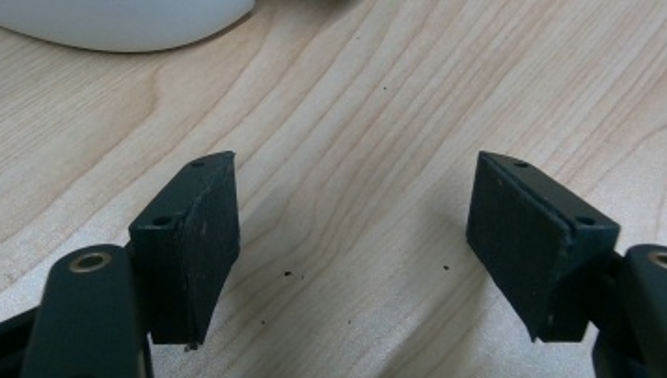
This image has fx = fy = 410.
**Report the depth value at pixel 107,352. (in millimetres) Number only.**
49

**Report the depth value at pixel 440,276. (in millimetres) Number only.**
101

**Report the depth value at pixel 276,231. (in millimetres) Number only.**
106

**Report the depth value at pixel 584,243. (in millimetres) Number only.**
63

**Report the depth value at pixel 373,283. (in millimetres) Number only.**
100

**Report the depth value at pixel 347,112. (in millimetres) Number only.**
123

